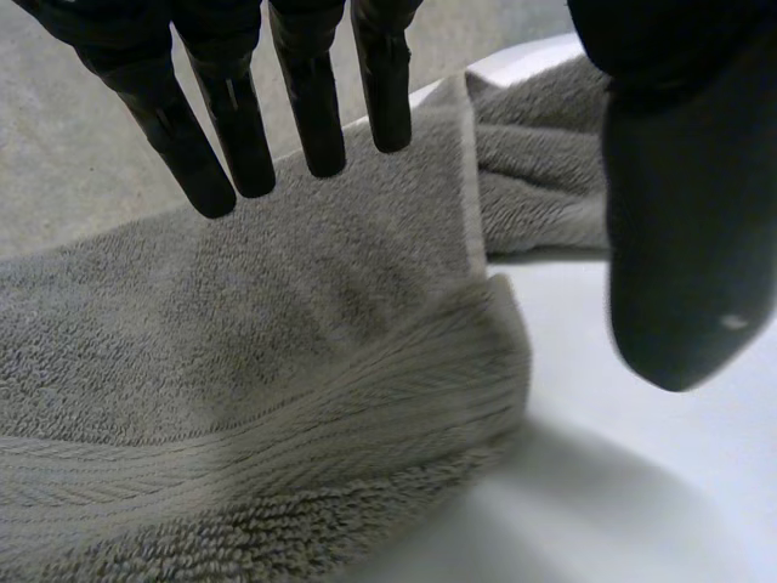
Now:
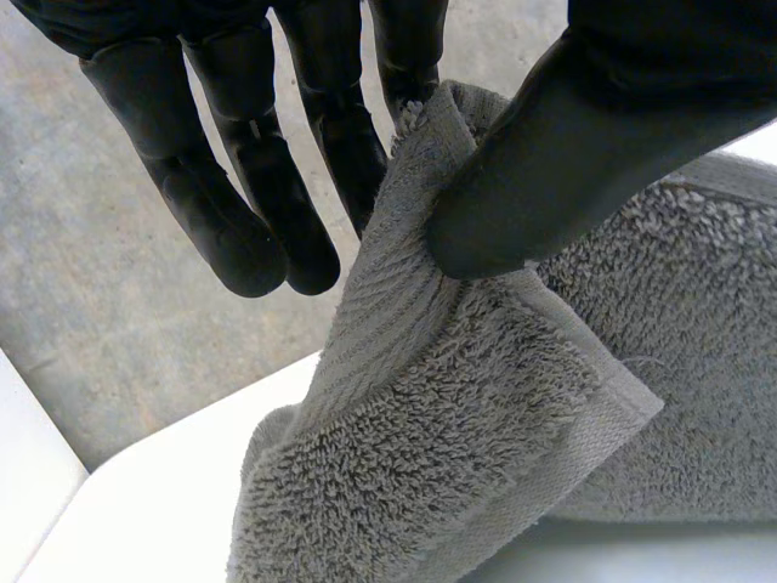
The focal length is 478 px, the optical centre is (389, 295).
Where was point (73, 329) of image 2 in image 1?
out of view
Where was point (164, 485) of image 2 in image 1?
out of view
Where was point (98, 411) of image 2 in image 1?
out of view
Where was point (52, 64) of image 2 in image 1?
out of view
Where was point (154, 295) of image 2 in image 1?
out of view
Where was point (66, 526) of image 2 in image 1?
out of view
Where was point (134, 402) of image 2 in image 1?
out of view
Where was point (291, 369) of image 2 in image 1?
out of view
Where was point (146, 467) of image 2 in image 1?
out of view
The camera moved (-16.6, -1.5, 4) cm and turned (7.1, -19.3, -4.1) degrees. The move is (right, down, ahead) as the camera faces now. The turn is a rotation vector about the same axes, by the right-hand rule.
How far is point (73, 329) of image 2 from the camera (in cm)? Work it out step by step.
Match in image 1: out of view, so can't triangulate
Estimated depth ≈ 56.0 cm
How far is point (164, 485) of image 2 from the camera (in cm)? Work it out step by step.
Match in image 1: out of view, so can't triangulate
Estimated depth ≈ 44.9 cm
